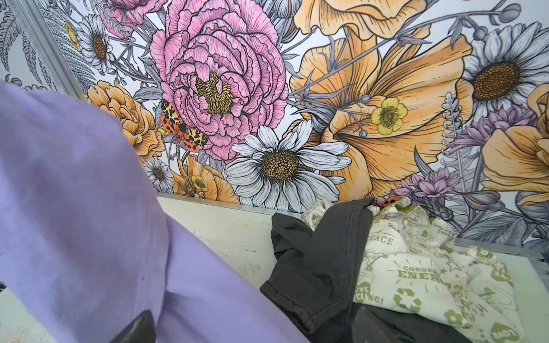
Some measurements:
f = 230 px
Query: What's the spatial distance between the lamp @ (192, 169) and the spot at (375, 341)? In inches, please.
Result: I can't tell, because I don't see any lamp.
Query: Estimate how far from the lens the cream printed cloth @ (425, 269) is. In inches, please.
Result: Approximately 12.9 inches.
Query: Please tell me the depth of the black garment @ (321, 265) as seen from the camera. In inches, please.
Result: 14.6 inches from the camera.
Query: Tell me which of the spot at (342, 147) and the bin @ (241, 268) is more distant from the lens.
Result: I don't see the bin anywhere in the frame.
